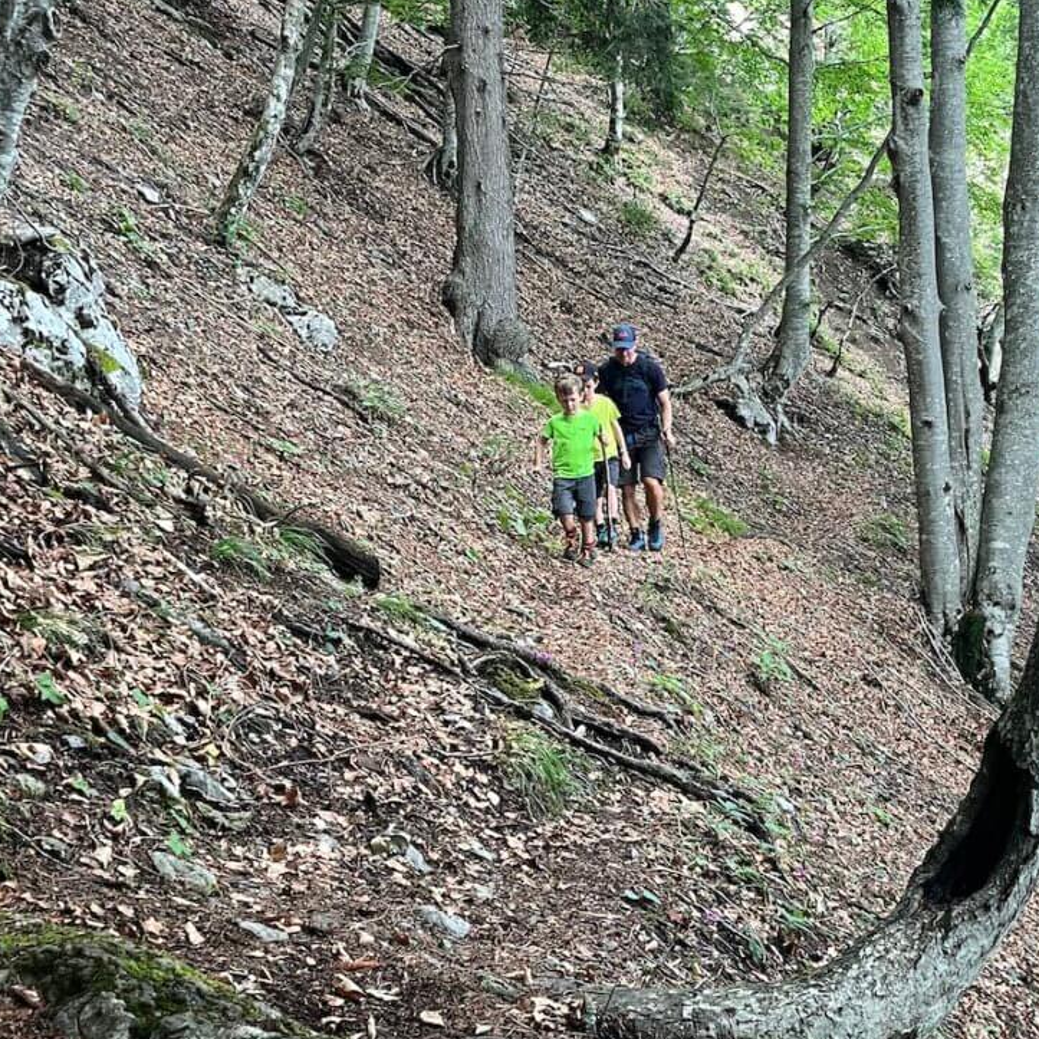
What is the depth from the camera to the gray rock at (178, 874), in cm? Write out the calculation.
Edge pixels: (150, 859), (217, 886)
Actual size across the view ≈ 25.1 cm
Size in pixels = √((217 - 150)² + (886 - 859)²) = 72 px
Focal length ≈ 1330 px
Depth = focal length × actual size / size in pixels = 1330 × 25.1 / 72 = 463.7 cm
